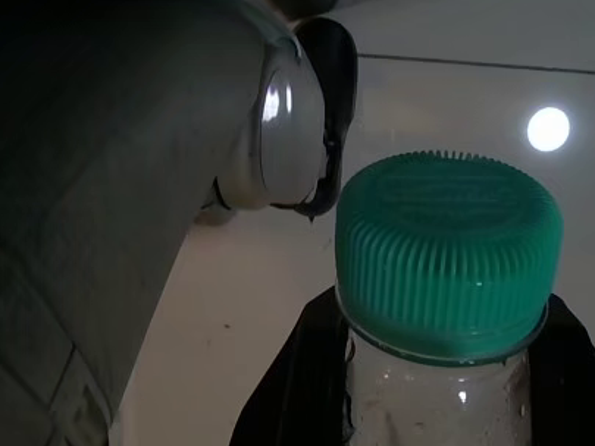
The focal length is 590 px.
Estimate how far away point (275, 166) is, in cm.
28.7
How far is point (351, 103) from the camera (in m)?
0.573
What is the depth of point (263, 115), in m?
0.261
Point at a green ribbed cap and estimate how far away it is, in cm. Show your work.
Pixel: (450, 239)
Endpoints: (335, 249), (555, 266)
Apparent span = sqrt((555 - 335)**2 + (266 - 249)**2) = 221 px
Actual span ~ 2.7 cm
Distance from the camera = focal length * actual span / apparent span = 590 * 2.7 / 221 = 7.2 cm
